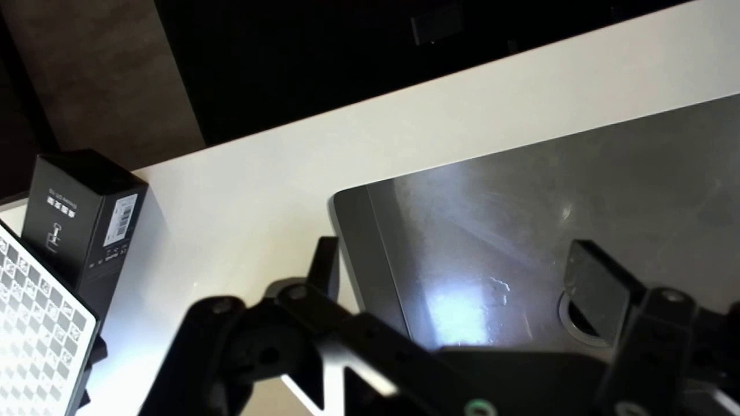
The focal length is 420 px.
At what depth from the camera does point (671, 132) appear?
522mm

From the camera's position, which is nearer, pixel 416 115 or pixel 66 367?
pixel 416 115

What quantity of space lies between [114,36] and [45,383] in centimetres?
129.1

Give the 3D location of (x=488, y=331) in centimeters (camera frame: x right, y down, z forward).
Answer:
(17.6, 18.7, 64.9)

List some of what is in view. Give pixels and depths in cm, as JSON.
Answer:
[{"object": "black box", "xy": [63, 214], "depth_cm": 45.6}]

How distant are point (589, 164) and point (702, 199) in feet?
0.466

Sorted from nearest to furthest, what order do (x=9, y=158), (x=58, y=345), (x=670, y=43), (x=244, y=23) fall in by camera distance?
(x=670, y=43) < (x=58, y=345) < (x=244, y=23) < (x=9, y=158)

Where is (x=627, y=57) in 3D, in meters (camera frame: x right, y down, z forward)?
(0.216, -0.129, 0.359)

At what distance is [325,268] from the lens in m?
0.131

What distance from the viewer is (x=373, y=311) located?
52.2 centimetres

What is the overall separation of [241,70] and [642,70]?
118.8 centimetres

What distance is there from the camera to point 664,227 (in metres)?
0.555

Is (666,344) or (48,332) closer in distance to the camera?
(666,344)

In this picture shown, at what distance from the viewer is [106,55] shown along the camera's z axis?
1.436 metres

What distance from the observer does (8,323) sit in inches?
19.93

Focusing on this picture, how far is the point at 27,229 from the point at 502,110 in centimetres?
52.5

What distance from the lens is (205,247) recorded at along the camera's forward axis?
50.6cm

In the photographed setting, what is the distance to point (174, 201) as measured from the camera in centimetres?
49.9
